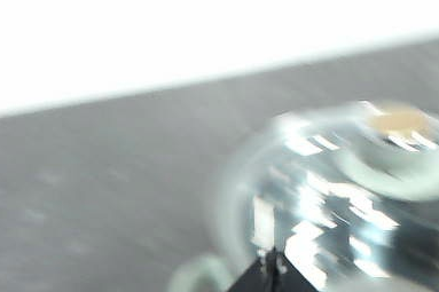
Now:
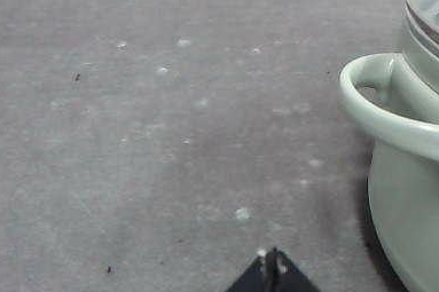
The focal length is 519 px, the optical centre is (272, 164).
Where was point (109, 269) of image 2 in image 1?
out of view
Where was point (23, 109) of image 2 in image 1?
out of view
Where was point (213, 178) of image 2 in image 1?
out of view
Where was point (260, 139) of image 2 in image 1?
[131, 278]
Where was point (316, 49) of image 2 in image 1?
[172, 165]
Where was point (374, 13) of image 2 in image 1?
[219, 113]
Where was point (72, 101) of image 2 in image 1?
out of view
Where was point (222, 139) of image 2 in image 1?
[98, 286]
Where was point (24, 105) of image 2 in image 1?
out of view
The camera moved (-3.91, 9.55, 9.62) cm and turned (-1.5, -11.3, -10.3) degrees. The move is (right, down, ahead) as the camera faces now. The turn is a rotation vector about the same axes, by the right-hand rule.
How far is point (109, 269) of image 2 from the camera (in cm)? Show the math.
Same point in image 1: out of view, so can't triangulate
Depth by eye: about 28.6 cm
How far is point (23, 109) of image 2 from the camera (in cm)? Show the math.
Same point in image 1: out of view, so can't triangulate
Depth by eye: about 43.6 cm
